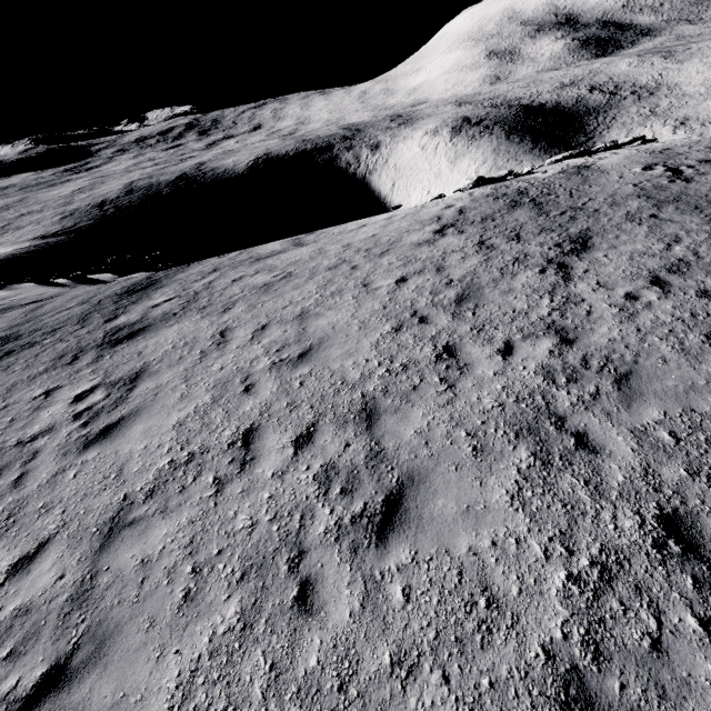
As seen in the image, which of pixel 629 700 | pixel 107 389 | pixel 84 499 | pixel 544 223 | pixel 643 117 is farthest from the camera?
pixel 643 117

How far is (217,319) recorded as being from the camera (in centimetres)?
1003

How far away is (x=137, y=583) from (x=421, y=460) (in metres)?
3.96

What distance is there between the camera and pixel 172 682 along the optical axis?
3559mm

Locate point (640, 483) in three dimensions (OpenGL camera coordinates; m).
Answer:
(3.48, -1.57, -4.34)

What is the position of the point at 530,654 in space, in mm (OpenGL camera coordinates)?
(1609, -2754, -3270)

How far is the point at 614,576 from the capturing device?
11.9 ft

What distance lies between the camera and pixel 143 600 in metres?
4.24

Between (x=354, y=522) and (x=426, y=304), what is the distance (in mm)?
5599

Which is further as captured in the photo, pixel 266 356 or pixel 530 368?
pixel 266 356

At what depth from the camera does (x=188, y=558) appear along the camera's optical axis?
4.57m

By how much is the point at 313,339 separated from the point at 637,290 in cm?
713

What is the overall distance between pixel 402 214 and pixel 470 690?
16.2 meters

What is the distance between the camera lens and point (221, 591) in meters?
4.17

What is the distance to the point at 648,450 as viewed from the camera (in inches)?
184

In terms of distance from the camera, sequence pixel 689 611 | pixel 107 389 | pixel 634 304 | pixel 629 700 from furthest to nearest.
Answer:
pixel 107 389 → pixel 634 304 → pixel 689 611 → pixel 629 700

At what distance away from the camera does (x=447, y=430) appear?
5.50 metres

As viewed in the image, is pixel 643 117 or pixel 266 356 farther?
pixel 643 117

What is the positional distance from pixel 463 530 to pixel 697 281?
7.70m

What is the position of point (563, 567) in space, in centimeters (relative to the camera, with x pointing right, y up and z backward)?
(222, -225, -378)

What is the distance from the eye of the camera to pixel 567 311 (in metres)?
7.46

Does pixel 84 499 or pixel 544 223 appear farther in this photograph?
pixel 544 223

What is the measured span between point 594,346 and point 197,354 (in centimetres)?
849
